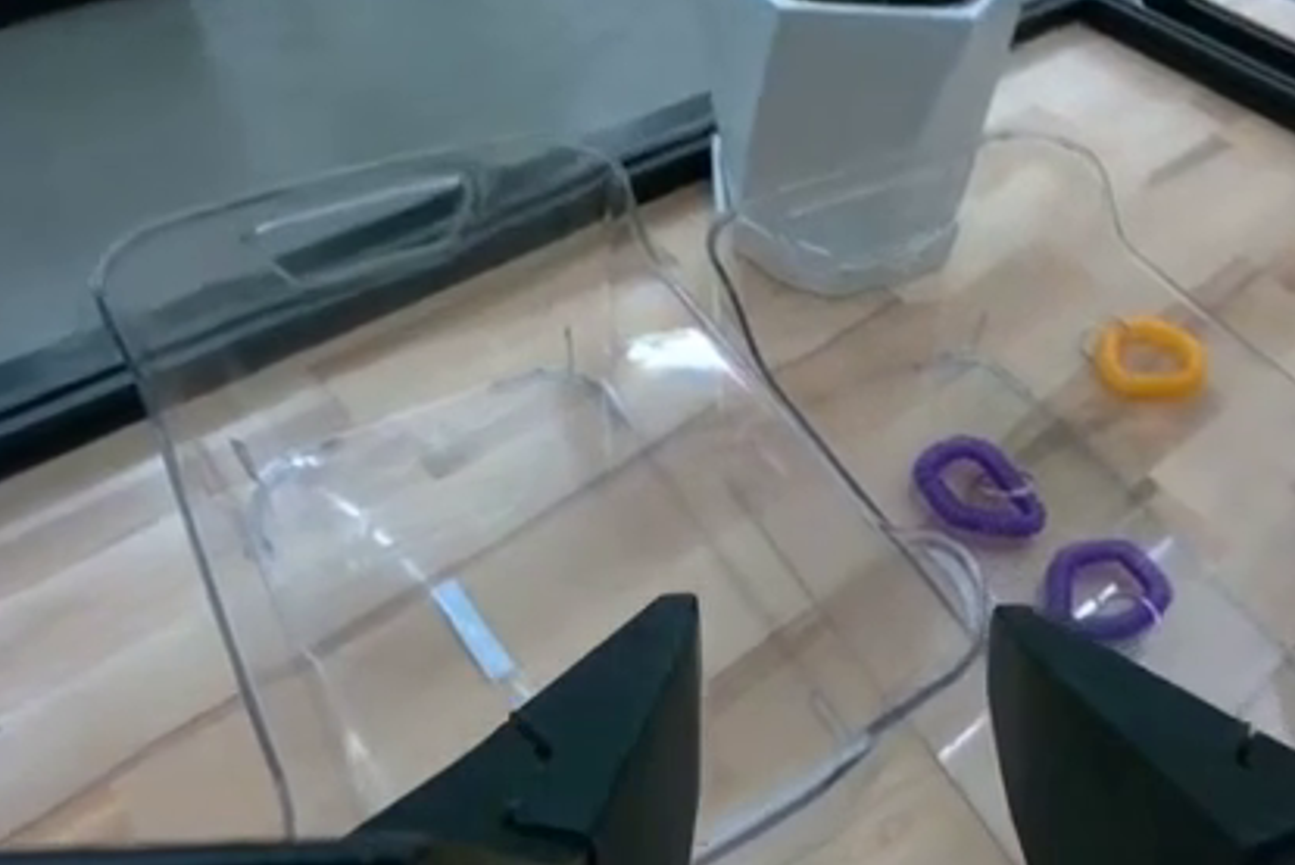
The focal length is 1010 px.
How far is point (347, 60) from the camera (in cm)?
223.8
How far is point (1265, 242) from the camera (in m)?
0.552
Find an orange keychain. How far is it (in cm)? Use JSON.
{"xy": [1149, 385], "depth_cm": 45.7}
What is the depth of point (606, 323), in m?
0.457
